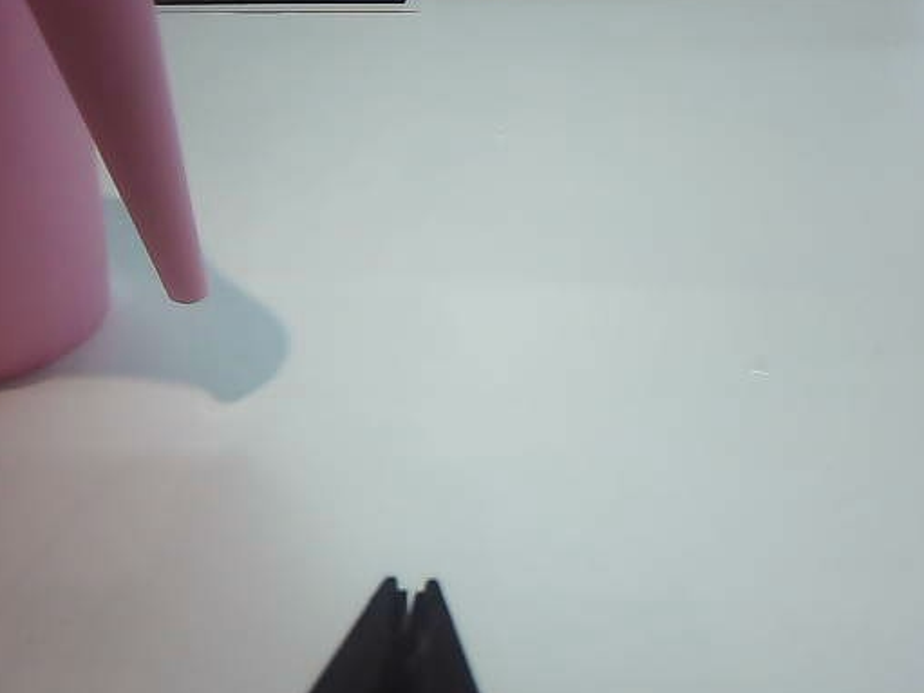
Compute the lateral displacement of the watering can at pixel (0, 132) from the center of the fingertips. Measure in centimetres. Use signs: + is right.

-14.0

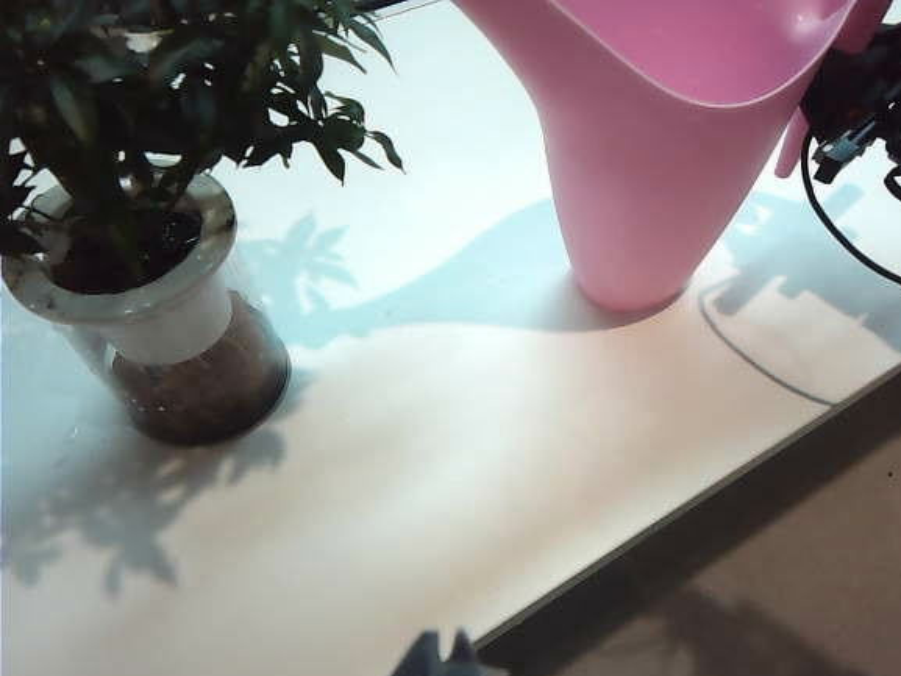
Compute the lateral displacement of the plant at pixel (158, 298) from the center of the fingertips. Measure in centimetres. Count right as positive.

-16.0

